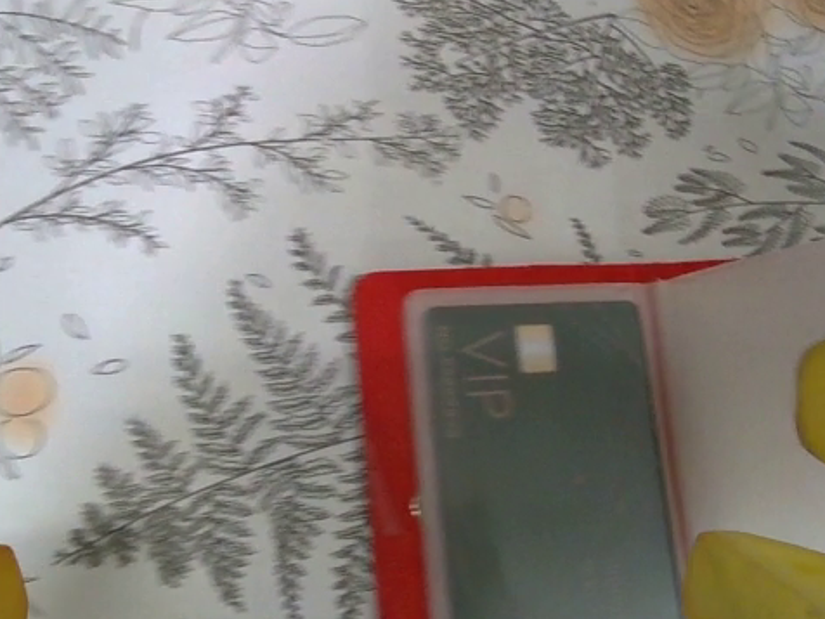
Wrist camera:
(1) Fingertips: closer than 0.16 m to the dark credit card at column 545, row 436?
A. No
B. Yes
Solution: B. Yes
